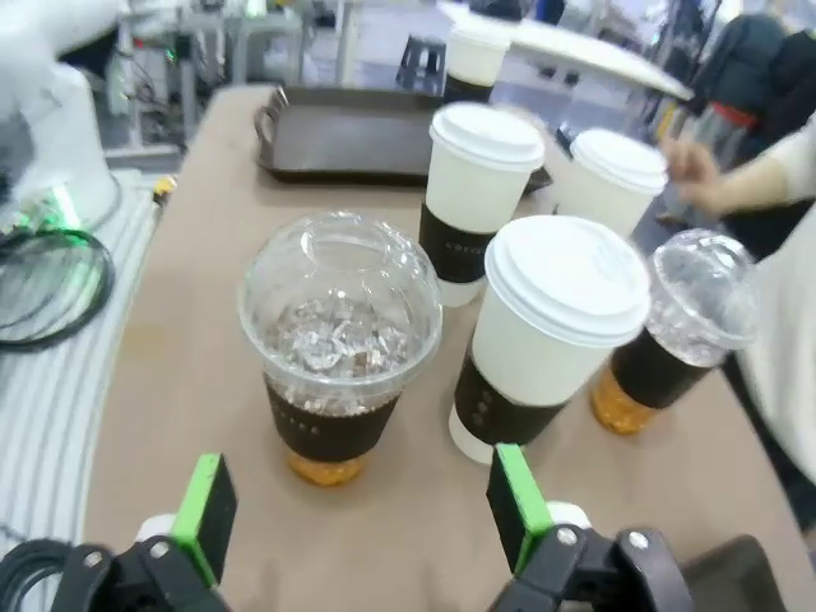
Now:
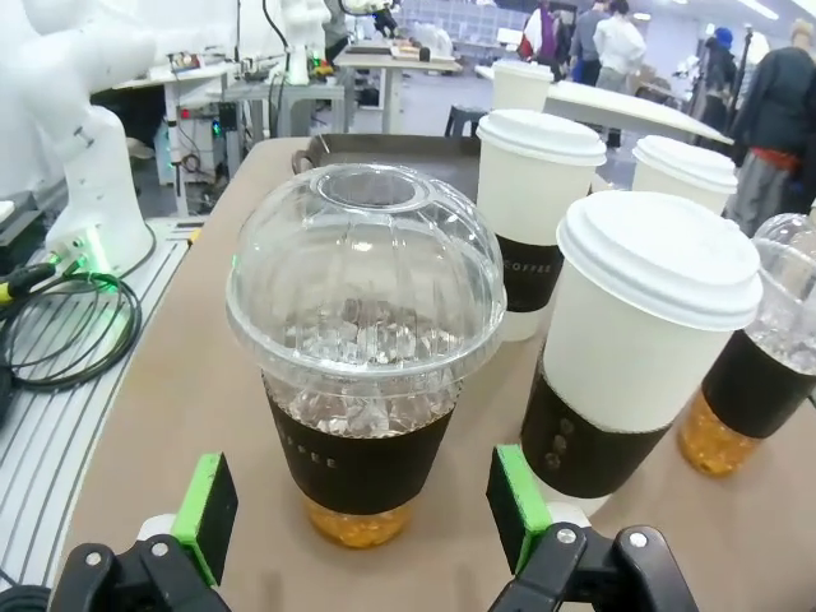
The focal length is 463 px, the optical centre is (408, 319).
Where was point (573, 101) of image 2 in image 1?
[533, 47]
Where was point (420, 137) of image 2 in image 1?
[378, 92]
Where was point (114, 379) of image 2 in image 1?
[93, 335]
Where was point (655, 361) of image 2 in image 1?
[553, 362]
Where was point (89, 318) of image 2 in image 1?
[64, 274]
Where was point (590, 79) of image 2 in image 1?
[554, 17]
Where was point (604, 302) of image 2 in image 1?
[516, 319]
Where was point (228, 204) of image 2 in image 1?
[195, 164]
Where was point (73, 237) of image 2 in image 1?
[42, 195]
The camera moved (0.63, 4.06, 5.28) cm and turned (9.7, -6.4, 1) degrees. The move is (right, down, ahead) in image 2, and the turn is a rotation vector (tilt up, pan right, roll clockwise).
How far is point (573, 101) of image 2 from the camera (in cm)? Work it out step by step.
Same point in image 1: (533, 47)
Lens distortion: too large to triangulate
Estimated depth ~ 157.9 cm
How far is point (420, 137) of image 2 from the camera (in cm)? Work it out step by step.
Same point in image 1: (378, 92)
Lens distortion: too large to triangulate
Estimated depth ~ 70.8 cm
